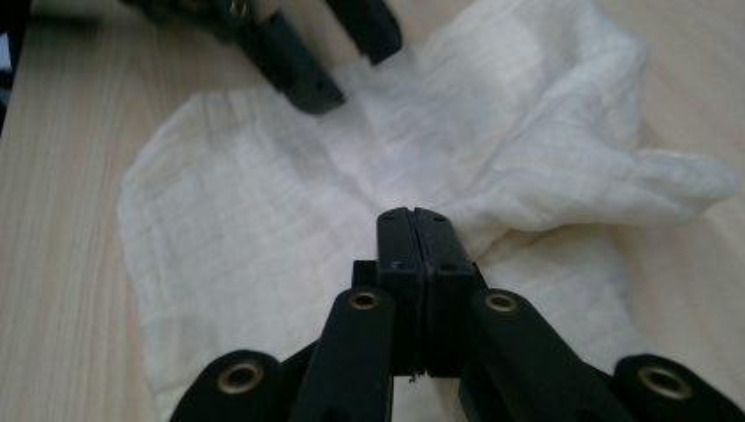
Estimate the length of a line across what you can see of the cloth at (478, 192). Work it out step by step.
Real span ≈ 20.8 cm
Opposite edges: (120, 232), (721, 166)
Apparent span = sqrt((721 - 120)^2 + (232 - 166)^2) = 605 px
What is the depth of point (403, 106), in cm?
18.1
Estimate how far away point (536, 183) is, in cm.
10.2
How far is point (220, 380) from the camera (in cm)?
5.5
